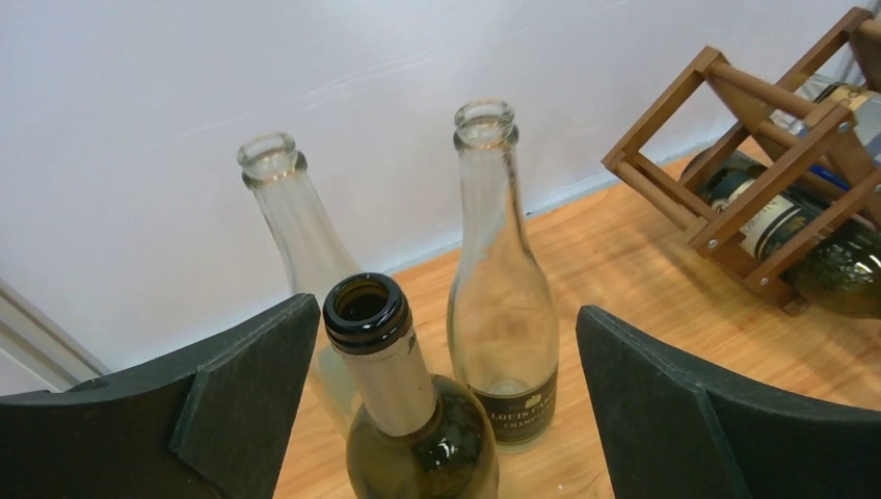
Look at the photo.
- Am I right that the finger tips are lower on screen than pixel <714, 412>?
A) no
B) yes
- A
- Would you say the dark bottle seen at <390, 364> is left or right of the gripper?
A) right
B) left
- B
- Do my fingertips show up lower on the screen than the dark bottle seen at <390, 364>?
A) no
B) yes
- A
